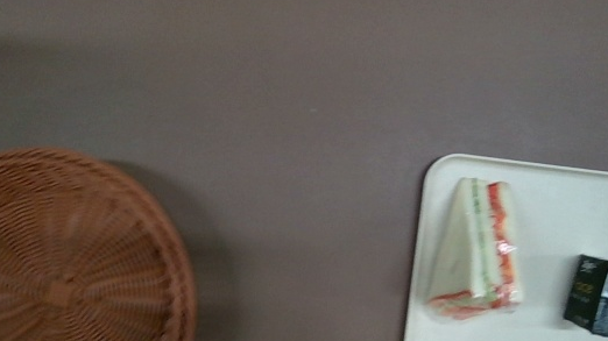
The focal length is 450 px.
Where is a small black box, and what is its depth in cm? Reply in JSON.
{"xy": [599, 295], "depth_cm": 42.5}
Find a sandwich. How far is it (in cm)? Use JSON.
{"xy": [476, 249], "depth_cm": 42.0}
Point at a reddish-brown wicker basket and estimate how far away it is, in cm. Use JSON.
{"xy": [57, 291], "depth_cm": 45.9}
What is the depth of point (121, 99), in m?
0.464
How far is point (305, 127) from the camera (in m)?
0.470
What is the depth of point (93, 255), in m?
0.456
